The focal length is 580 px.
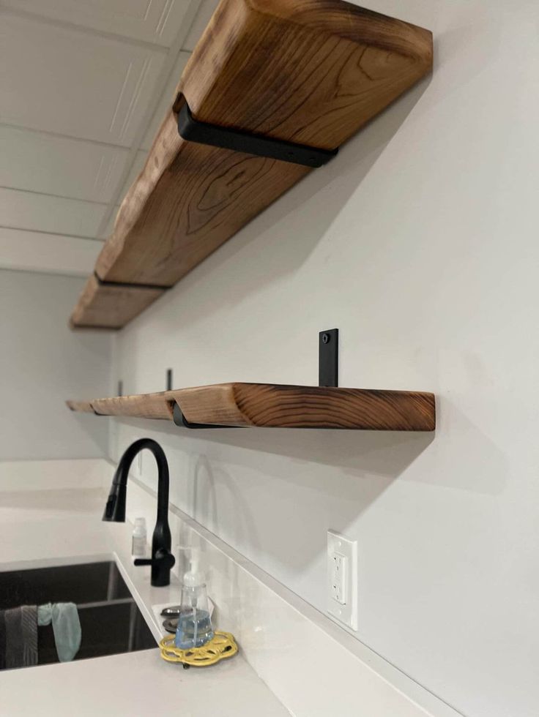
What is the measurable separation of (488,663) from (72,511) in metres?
2.25

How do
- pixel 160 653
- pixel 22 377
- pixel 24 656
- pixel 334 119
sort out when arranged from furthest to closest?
pixel 22 377 → pixel 24 656 → pixel 160 653 → pixel 334 119

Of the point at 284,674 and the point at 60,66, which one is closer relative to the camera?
the point at 284,674

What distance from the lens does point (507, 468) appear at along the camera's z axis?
573mm

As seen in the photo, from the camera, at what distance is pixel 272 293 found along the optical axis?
1.14 m

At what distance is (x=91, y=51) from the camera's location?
1356 mm

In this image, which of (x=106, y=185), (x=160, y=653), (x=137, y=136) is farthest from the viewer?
(x=106, y=185)

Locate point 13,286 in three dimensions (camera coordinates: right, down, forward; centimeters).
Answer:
(-146, -41, 329)

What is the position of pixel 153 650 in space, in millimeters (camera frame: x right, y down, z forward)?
(-225, 567, 1120)

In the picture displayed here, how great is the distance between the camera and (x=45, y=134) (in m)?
1.77

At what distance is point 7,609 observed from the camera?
58.9 inches

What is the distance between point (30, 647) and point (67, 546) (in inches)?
20.3

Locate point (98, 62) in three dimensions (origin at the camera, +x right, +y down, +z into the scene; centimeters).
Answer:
(-41, -72, 140)

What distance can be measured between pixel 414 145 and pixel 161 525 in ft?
3.65

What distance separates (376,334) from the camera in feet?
2.62

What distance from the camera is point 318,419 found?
612 millimetres

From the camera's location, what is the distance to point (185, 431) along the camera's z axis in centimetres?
168

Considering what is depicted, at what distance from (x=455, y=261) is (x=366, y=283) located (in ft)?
0.60

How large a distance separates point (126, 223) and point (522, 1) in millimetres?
835

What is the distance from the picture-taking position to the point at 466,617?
2.02ft

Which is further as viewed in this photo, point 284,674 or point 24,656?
point 24,656

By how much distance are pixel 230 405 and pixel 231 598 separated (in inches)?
29.0

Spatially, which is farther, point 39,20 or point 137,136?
point 137,136
